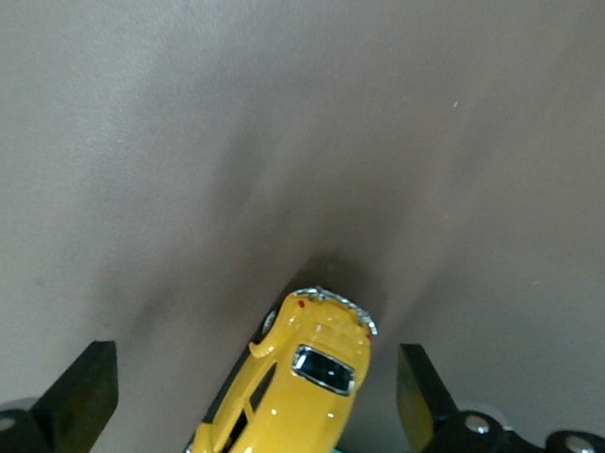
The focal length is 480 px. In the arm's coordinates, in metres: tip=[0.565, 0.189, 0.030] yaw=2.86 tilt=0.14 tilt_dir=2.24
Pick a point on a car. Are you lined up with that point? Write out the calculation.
Car: at (281, 408)
Going straight down, the gripper lands at: (254, 307)
Offset right in the picture ≈ 0.008 m
Offset up in the picture ≈ -0.020 m
Picture right, in the arm's axes = (cos(yaw), sin(yaw)) = (cos(2.86), sin(2.86)) = (-0.961, 0.278)
Picture up, in the arm's axes = (-sin(yaw), cos(yaw)) = (-0.278, -0.961)
Move = offset right × picture right + offset up × picture up = 0.008 × (-0.961, 0.278) + (-0.020) × (-0.278, -0.961) = (-0.002, 0.021) m
Goal = tip + move = (0.565, 0.189) + (-0.002, 0.021) = (0.563, 0.210) m
Distance to move = √((-0.002)² + 0.021²) = 0.021 m
Lined up (within 0.02 m)? 0.021 ≥ 0.02, so no
